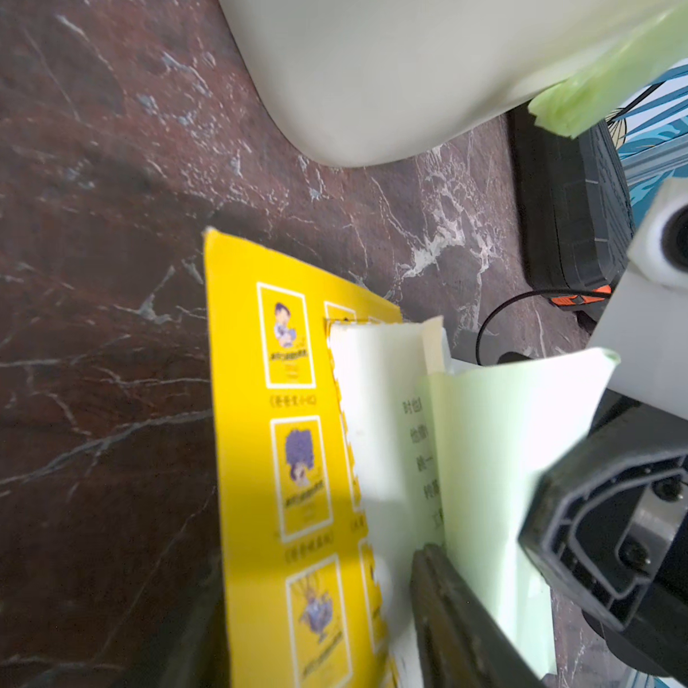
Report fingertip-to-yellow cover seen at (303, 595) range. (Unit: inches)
1.0
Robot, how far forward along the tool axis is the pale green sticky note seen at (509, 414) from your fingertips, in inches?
0.3
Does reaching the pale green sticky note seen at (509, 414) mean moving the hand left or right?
right
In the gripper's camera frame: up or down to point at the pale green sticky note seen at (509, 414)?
up
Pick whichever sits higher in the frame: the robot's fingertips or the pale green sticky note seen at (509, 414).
the pale green sticky note seen at (509, 414)
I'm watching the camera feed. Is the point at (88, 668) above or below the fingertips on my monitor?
below
